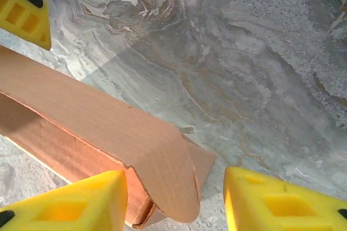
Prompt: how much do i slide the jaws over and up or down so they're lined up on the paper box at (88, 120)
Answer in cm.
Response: left 3.5cm; up 1.0cm

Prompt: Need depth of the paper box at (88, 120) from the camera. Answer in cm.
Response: 11.0cm

